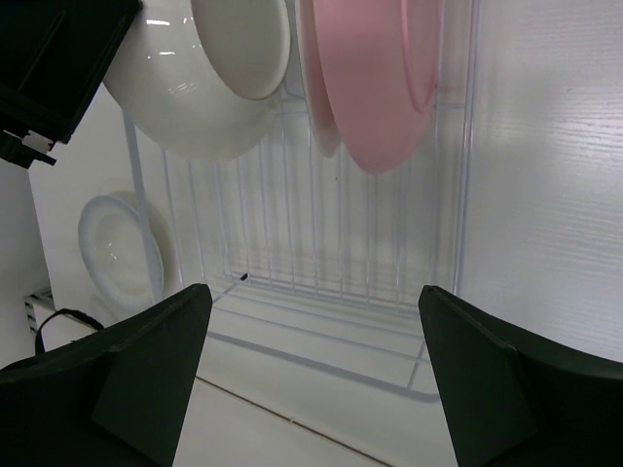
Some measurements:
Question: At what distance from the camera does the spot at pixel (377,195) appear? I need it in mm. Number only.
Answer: 379

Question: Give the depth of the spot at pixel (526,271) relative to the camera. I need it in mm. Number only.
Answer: 333

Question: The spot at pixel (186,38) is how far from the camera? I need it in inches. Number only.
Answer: 8.0

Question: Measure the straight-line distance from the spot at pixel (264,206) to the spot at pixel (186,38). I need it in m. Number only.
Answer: 0.253

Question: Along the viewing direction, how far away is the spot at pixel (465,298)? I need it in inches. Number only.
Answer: 14.3

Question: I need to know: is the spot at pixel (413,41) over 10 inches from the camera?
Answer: no

